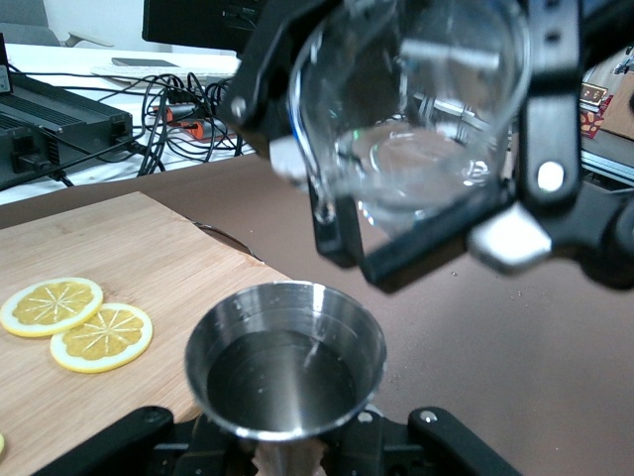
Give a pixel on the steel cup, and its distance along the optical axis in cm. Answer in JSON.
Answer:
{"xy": [285, 372], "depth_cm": 11.9}

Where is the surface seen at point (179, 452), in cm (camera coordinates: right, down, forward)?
(-3.7, 5.5, 10.0)

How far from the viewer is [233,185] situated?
53.2 centimetres

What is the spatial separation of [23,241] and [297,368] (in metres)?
0.315

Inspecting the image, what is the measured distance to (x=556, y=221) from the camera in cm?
10.6

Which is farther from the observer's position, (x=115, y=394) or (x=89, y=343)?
(x=89, y=343)

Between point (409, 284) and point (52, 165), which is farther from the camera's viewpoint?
point (52, 165)

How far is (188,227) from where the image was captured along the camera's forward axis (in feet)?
1.284

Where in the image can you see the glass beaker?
[416, 110]

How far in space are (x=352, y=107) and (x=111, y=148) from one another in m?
0.443

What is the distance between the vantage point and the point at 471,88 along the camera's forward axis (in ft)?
0.383

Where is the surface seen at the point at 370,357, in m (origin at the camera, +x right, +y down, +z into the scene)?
(0.014, 0.032, 0.105)

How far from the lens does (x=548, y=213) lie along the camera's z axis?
106 mm

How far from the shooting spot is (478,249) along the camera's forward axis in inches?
4.48

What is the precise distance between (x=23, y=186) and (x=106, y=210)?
0.112 metres

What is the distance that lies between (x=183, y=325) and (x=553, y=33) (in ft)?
0.888

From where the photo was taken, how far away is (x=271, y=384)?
116 millimetres

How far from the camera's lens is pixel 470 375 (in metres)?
0.334

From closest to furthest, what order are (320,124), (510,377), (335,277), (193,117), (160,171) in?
(320,124), (510,377), (335,277), (160,171), (193,117)
